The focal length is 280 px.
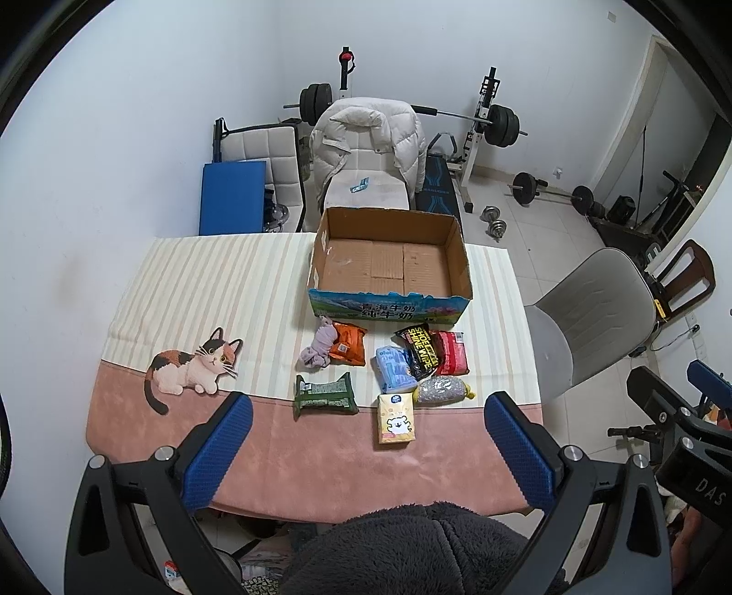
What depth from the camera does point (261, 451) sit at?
39.6 centimetres

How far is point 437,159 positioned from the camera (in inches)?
71.44

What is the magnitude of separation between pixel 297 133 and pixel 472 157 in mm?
1422

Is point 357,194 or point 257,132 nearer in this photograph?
point 257,132

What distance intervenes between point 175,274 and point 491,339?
0.72 metres

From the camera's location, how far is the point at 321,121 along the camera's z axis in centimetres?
104.9

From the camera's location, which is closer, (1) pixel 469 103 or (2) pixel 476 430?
(2) pixel 476 430

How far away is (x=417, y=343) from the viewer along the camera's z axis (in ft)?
1.65

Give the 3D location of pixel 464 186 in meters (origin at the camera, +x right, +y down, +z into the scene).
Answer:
(0.733, -0.915, 1.887)

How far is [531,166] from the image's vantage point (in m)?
1.92

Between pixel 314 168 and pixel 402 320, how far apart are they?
1.08 metres

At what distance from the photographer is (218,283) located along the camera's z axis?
556 mm

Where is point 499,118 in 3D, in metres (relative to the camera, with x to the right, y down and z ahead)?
(0.823, -1.185, 1.312)

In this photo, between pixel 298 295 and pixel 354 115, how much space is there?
3.043ft

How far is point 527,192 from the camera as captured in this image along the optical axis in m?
1.85

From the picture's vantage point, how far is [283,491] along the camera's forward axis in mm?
366

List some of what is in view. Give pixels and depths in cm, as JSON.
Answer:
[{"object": "green packet", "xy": [325, 394], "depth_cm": 45.3}, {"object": "silvery pouch", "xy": [441, 389], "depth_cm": 46.1}, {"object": "open cardboard box", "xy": [388, 263], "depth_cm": 60.3}, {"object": "black wipes pack", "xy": [421, 352], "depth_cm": 49.2}, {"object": "blue packet", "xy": [393, 374], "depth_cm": 46.9}, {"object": "yellow tissue pack", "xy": [395, 419], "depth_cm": 42.9}]

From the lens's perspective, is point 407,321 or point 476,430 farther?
point 407,321
